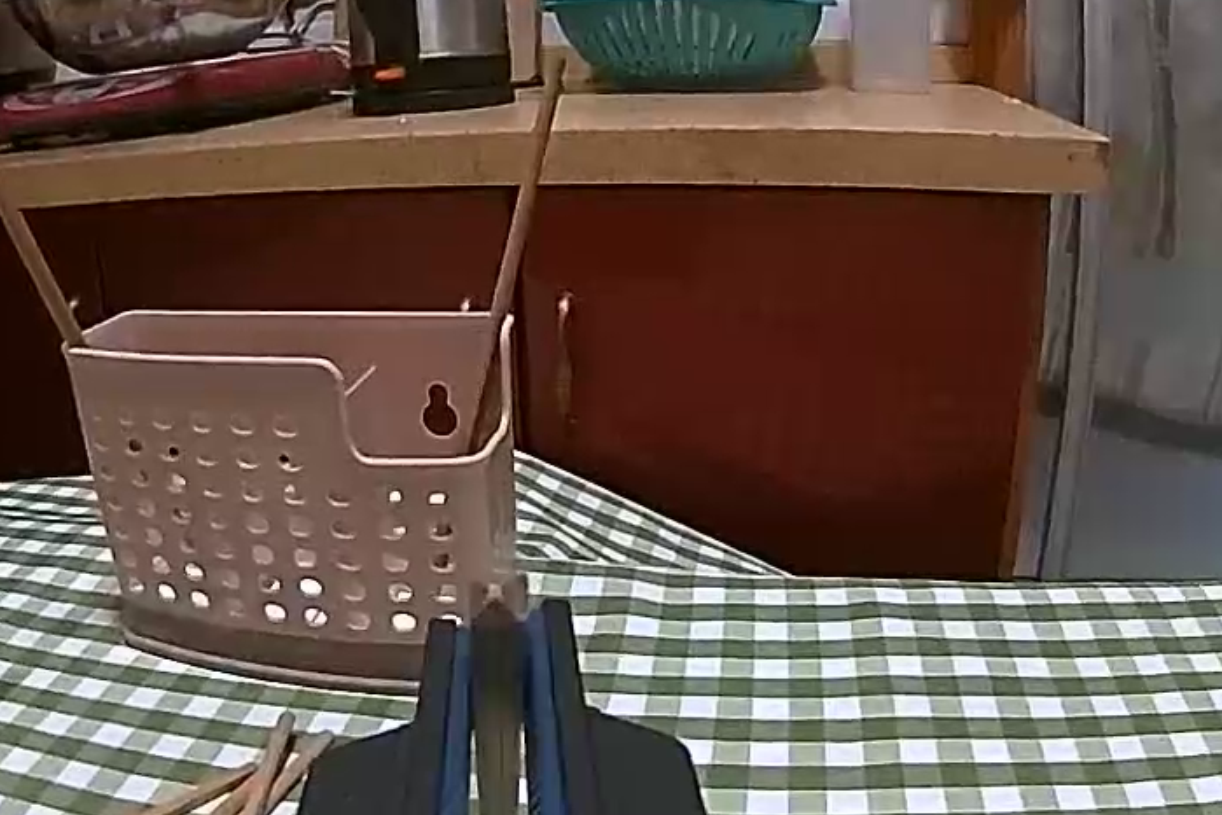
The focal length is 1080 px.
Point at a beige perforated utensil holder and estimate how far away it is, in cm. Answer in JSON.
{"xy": [305, 502], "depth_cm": 41.3}
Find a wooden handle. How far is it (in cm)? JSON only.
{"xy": [62, 313], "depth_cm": 42.2}
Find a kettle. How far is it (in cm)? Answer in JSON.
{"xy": [430, 44], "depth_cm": 88.8}
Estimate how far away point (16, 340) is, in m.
0.920
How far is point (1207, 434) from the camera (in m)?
1.398
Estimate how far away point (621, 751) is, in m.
0.093
